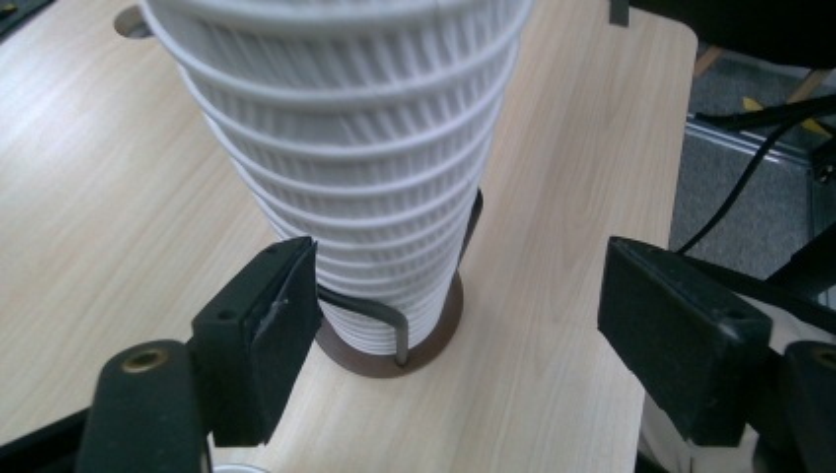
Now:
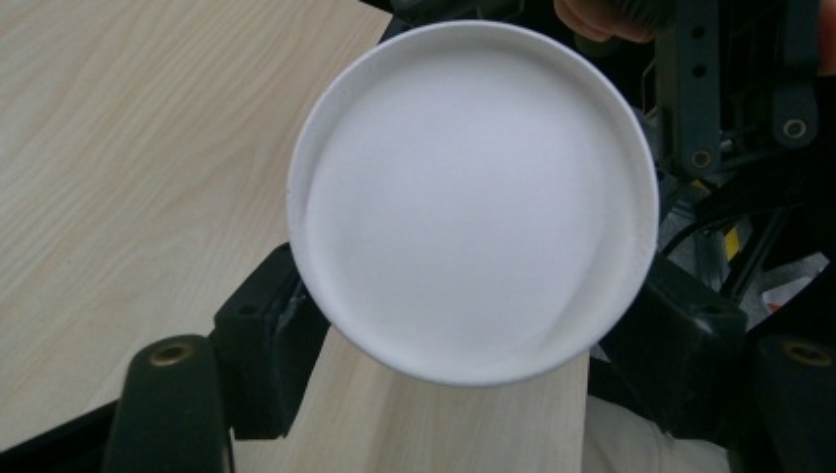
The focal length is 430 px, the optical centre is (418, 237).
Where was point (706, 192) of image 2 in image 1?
[827, 136]
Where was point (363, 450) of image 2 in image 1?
[518, 247]
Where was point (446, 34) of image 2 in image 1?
out of view
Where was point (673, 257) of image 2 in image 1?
[781, 204]
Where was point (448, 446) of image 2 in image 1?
[572, 250]
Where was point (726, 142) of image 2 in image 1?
moved
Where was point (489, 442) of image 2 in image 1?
[599, 250]
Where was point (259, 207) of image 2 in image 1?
hidden
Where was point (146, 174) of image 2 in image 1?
hidden
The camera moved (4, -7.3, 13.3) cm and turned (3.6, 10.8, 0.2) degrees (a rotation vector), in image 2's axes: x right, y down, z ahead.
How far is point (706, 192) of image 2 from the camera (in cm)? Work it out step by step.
Match in image 1: (827, 136)
Lens distortion: small
Corrected for the turn = (827, 136) rotated by (-3.6, -10.8, -0.2) degrees = (691, 175)
Shift in y = 175 − 192 = -17 px
Pixels from centre = 175 − 237 = -62 px
Depth = (focal length × move down − pixels from centre × move ahead) / shift = (430 × (-7.3) − (-62) × 13.3) / (-17) = (-3139 − (-824.6)) / (-17) = -2314.4 / (-17) = 136.1 cm
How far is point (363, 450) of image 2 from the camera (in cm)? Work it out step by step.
Match in image 1: (518, 247)
Lens distortion: small
Corrected for the turn = (518, 247) rotated by (-3.6, -10.8, -0.2) degrees = (435, 273)
Shift in y = 273 − 450 = -177 px
Pixels from centre = 273 − 237 = 36 px
Depth = (focal length × move down − pixels from centre × move ahead) / shift = (430 × (-7.3) − 36 × 13.3) / (-177) = (-3139 − 478.8) / (-177) = -3617.8 / (-177) = 20.4 cm
